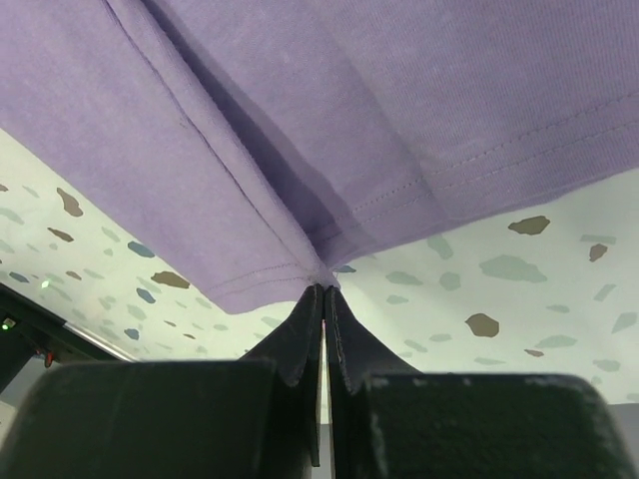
nearest pick (the spot at pixel 102,320, the spot at pixel 548,156): The spot at pixel 548,156
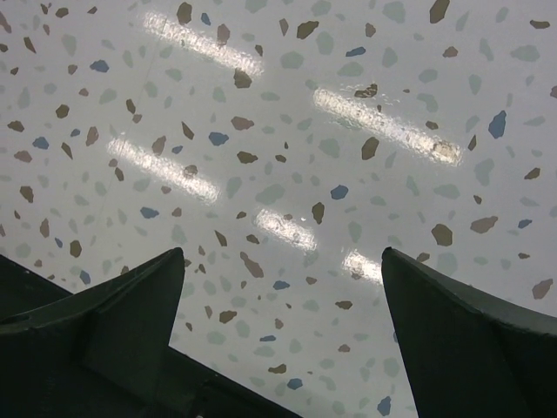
nearest pick (the spot at pixel 404,38, the spot at pixel 122,77): The spot at pixel 404,38
